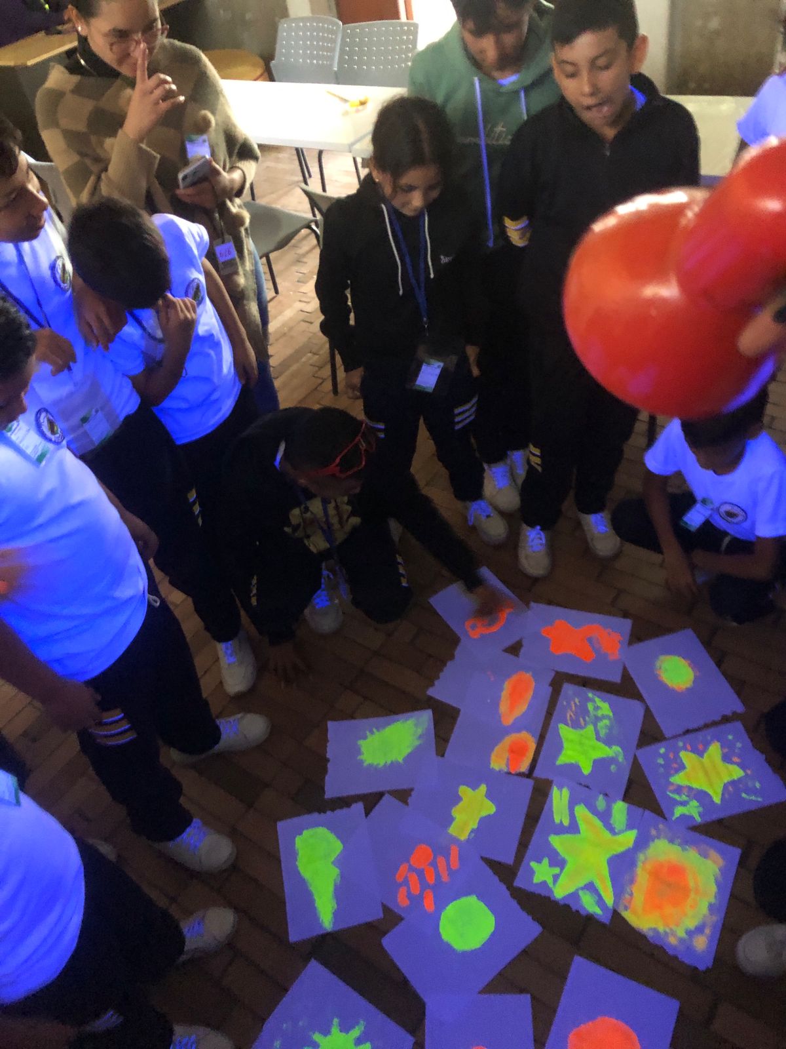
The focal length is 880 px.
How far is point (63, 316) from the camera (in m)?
1.45
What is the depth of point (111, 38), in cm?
168.2
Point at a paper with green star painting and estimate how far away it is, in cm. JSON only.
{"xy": [581, 850], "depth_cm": 166.0}
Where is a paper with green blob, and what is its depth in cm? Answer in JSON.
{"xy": [328, 872], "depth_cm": 169.8}
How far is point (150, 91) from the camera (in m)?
1.62
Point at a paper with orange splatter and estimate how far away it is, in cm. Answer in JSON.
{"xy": [679, 890], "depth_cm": 159.7}
